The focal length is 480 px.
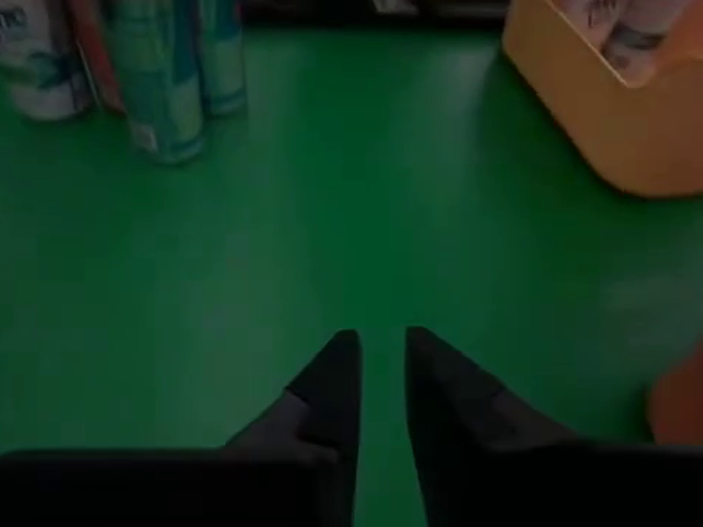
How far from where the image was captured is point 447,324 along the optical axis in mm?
296

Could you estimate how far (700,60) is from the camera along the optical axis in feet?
0.945

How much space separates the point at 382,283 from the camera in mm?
307

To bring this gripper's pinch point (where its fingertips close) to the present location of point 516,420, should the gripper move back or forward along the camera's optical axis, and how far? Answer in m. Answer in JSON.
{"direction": "back", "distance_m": 0.045}

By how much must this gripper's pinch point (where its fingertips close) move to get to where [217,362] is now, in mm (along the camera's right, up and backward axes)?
(-79, -36, -152)

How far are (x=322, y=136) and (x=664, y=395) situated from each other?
11.22 inches

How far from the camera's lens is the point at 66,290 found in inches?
10.79

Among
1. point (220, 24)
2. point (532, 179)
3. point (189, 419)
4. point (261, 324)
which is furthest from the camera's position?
point (532, 179)

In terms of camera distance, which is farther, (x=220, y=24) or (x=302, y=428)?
(x=220, y=24)

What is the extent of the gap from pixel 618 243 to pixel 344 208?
201 millimetres

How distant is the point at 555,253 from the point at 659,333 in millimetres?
80

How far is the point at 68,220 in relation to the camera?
0.303 meters

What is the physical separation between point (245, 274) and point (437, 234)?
0.136 m

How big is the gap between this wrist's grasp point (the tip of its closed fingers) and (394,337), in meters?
0.179

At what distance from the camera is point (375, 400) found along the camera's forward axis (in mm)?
262

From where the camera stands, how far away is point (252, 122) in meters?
0.383

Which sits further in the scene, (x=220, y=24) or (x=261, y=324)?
(x=220, y=24)

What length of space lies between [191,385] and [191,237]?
103 mm

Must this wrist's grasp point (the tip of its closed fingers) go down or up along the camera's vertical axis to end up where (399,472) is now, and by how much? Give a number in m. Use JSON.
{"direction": "down", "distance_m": 0.087}

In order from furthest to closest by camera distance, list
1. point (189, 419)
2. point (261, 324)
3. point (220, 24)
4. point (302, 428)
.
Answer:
point (220, 24)
point (261, 324)
point (189, 419)
point (302, 428)

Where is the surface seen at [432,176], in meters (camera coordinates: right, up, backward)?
(0.062, 0.067, -0.372)

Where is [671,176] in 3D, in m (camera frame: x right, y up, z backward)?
(0.236, 0.064, -0.362)

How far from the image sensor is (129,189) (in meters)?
0.325

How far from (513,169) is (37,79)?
14.26 inches

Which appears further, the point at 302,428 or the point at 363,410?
the point at 363,410

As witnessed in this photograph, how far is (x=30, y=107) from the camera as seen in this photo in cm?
33.7

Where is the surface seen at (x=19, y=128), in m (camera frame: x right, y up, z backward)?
(-0.254, 0.104, -0.346)
